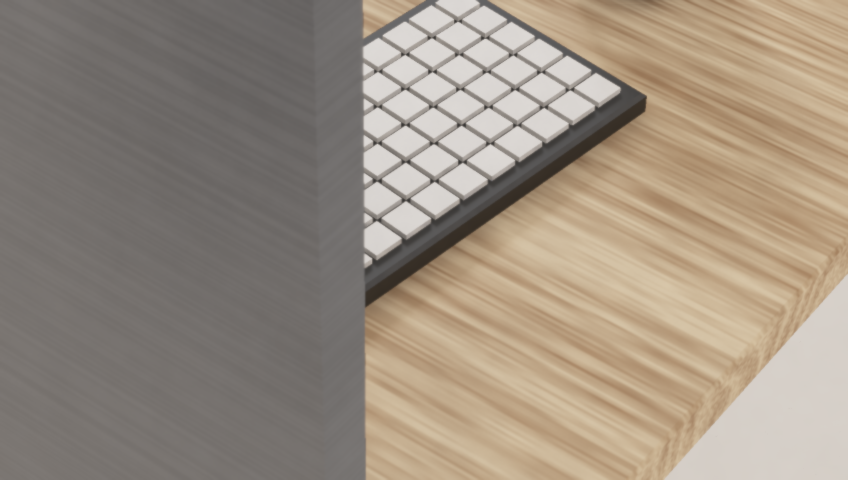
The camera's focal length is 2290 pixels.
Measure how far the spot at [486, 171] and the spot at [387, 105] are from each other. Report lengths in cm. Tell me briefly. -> The spot at [486, 171] and the spot at [387, 105] are 7 centimeters apart.
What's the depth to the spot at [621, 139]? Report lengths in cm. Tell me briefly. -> The spot at [621, 139] sits 112 centimeters from the camera.
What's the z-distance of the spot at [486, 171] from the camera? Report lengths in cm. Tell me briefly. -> The distance from the camera to the spot at [486, 171] is 108 centimeters.
